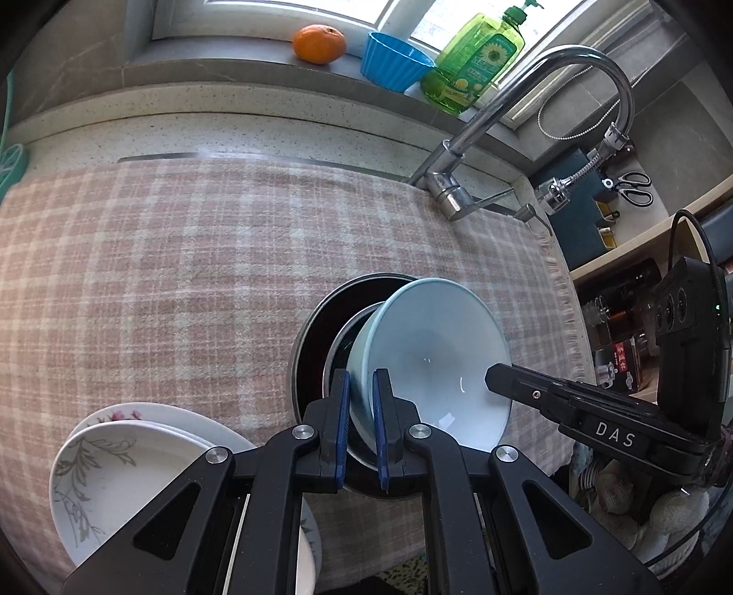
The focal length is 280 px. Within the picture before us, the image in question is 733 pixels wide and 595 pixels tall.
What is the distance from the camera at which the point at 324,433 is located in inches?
3.10

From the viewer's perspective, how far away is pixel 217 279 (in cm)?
20.2

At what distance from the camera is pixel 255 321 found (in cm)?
20.5

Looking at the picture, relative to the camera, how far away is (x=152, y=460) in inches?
4.63

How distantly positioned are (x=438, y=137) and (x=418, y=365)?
43.6 cm

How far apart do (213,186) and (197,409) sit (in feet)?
0.653

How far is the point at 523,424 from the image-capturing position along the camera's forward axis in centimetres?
29.8

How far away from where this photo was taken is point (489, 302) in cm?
33.3

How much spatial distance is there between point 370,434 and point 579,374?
0.513 m

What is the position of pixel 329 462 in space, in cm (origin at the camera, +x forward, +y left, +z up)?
(7.0, 0.9, -4.5)

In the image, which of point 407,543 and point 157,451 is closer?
point 157,451

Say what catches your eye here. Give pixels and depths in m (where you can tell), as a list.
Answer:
- green soap bottle (477, 59)
- steel bowl (341, 348): 0.148 m
- blue cup (394, 62): 0.280 m
- dark round pan (316, 330): 0.148 m
- pale blue bowl (435, 357): 0.172 m

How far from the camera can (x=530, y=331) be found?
1.173 feet

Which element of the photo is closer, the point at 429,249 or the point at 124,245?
the point at 124,245

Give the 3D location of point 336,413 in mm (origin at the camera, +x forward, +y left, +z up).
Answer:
(88, 9, -37)

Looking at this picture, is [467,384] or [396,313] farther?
[467,384]

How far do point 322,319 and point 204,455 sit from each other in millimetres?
97

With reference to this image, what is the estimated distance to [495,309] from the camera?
33.3 centimetres
